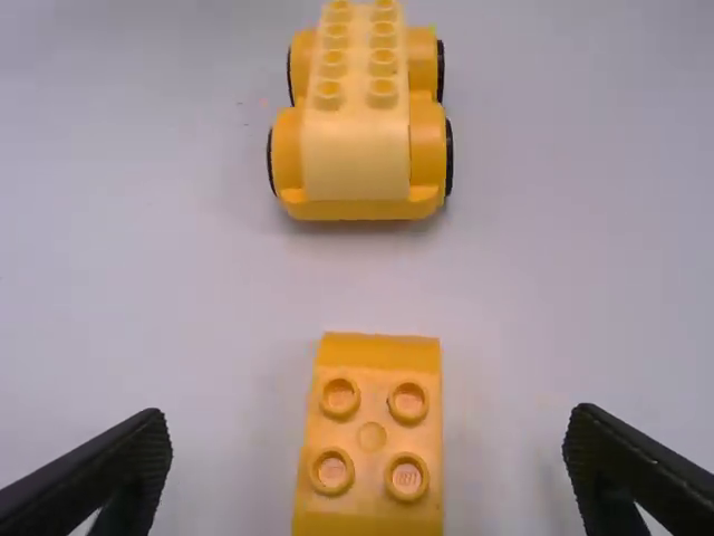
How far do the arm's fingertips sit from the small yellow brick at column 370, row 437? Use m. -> It measures 0.004 m.
